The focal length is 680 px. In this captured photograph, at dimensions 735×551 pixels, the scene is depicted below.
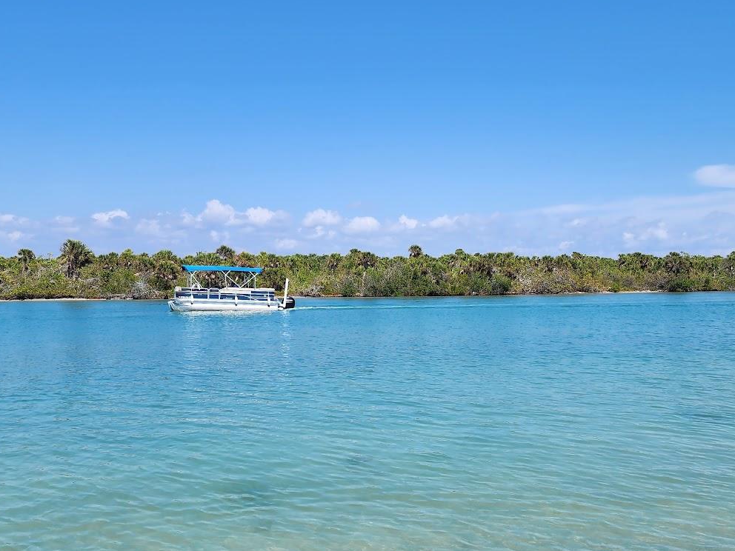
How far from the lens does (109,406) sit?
21.0m

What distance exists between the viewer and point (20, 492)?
11701 mm

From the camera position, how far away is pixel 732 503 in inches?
378

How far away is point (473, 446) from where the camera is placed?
14.0 m

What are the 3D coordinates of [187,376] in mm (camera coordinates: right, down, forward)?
(-7362, 4247, 28416)

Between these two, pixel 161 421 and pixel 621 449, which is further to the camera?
pixel 161 421

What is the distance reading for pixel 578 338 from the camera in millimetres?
44727

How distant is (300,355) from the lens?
36.8m

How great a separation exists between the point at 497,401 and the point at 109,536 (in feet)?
41.7

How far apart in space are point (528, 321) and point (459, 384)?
4379 centimetres

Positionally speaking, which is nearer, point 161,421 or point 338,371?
point 161,421

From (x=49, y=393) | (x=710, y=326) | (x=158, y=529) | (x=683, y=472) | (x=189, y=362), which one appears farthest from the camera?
(x=710, y=326)

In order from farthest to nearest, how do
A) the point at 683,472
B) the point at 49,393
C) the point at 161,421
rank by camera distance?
the point at 49,393 > the point at 161,421 > the point at 683,472

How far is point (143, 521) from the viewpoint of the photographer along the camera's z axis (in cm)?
1004

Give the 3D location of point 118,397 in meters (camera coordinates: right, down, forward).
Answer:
(-8.19, 4.09, 22.89)

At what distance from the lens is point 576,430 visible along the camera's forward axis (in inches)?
597

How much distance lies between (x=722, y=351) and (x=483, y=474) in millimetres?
26627

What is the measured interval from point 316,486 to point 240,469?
6.71 ft

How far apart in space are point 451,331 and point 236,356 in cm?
2166

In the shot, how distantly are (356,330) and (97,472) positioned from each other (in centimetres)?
4308

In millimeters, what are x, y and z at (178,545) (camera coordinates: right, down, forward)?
(-2485, 3588, 8993)

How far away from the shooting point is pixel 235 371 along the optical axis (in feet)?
98.7
